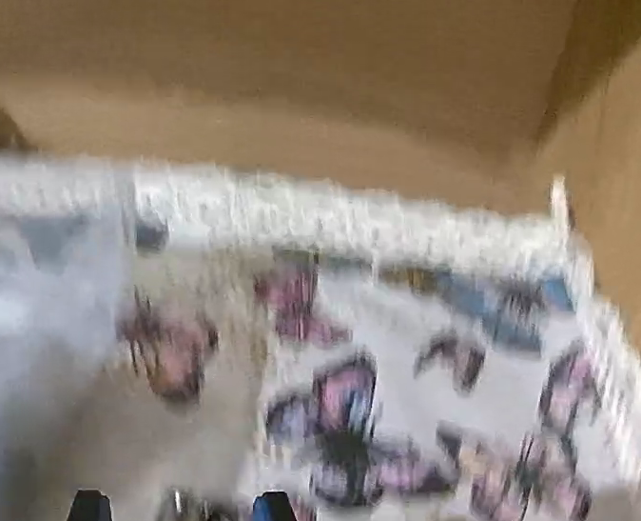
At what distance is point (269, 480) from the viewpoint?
0.694 ft

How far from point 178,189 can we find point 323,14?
0.148 meters

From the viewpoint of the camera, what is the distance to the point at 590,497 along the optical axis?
234 mm

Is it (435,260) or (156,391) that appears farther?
(435,260)

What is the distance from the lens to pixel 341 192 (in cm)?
34.1

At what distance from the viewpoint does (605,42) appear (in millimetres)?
309

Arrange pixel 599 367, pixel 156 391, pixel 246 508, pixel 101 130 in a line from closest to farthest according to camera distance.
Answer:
1. pixel 246 508
2. pixel 156 391
3. pixel 599 367
4. pixel 101 130

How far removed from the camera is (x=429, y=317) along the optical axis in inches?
12.11

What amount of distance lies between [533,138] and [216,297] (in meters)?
0.259

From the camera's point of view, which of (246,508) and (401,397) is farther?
(401,397)

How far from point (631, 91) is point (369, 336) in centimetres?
20.2

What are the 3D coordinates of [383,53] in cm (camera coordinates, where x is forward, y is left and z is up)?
(37.0, -4.6, 13.5)

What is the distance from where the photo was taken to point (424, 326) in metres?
0.301

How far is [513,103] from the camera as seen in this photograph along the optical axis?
0.386 metres

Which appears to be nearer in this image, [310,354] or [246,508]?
[246,508]

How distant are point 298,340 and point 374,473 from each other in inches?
3.01

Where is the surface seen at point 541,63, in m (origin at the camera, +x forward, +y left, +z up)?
(0.368, -0.155, 0.137)

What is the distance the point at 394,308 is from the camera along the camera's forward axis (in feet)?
1.007

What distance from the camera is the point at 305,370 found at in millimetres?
261

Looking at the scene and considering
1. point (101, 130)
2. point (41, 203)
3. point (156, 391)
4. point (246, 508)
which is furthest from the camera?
point (101, 130)

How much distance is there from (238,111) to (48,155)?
0.144 meters

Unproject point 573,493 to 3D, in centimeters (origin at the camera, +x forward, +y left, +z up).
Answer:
(23.4, -12.0, -9.6)

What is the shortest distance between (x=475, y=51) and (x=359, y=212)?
0.143 metres
